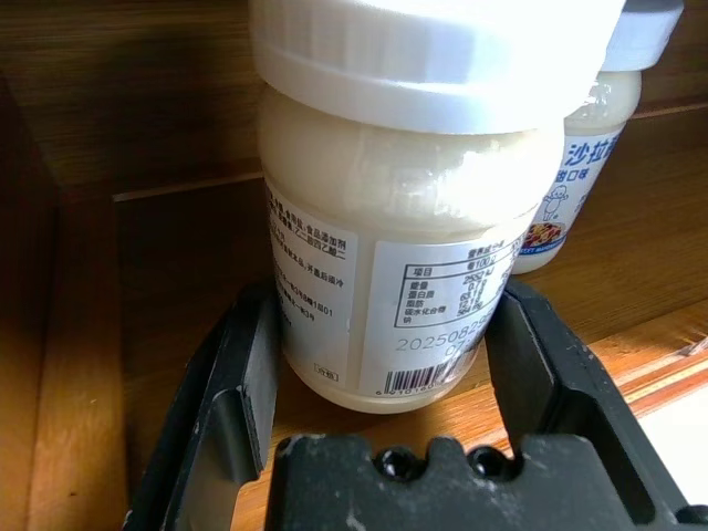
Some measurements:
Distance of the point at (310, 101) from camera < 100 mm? Yes
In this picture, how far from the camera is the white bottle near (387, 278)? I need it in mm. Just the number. 72
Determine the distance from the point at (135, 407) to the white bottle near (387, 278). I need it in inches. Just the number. 3.5
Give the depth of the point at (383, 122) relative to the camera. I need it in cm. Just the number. 5.7
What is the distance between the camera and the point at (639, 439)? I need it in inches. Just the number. 2.5
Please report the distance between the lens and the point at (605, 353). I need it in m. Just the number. 0.141
